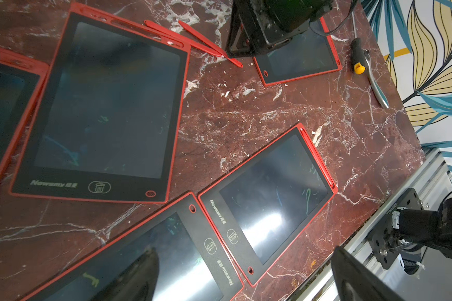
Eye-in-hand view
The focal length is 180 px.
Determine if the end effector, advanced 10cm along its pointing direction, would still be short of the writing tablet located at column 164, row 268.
no
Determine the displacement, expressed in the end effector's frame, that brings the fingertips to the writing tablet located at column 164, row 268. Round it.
left: 0.10m, down: 0.12m, forward: 0.07m
